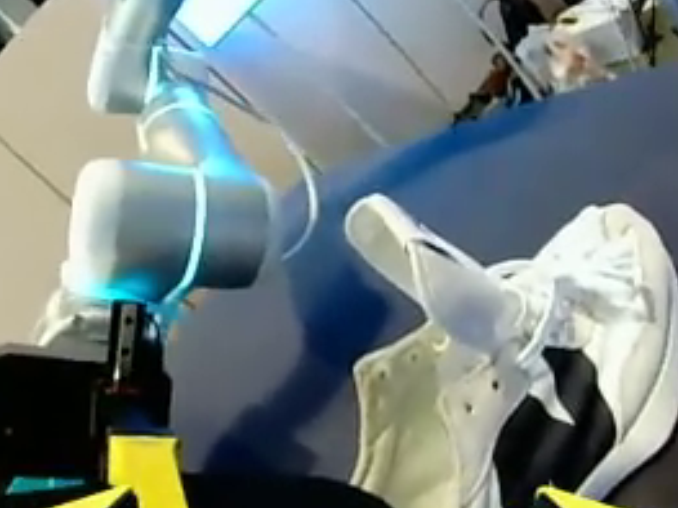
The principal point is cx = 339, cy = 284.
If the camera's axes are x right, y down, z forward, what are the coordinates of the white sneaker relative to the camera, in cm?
(8.6, 3.5, 21.9)

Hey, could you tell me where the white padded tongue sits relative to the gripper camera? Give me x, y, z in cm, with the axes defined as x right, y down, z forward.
(4.6, 0.4, 19.6)

